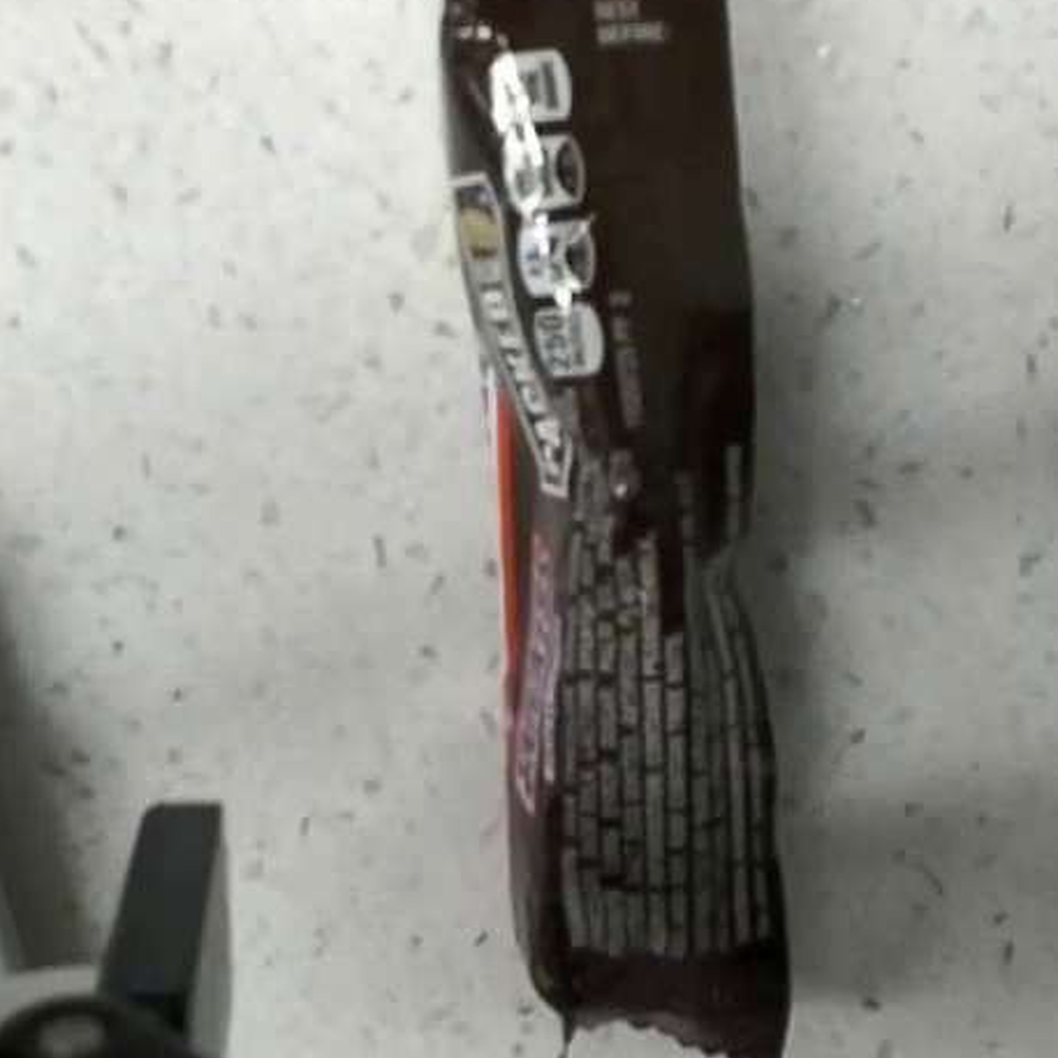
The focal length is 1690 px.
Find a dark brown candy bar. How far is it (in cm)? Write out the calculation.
Pixel: (640, 480)
Edge pixels: (497, 472), (756, 450)
Span in the image = sqrt((756 - 497)^2 + (472 - 450)^2) = 260 px
Physical span: about 2.8 cm
Distance = focal length * physical span / span in the image = 1690 * 2.8 / 260 = 18.2 cm
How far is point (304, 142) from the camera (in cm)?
20.1
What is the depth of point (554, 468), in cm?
18.1
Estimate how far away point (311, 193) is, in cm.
20.2
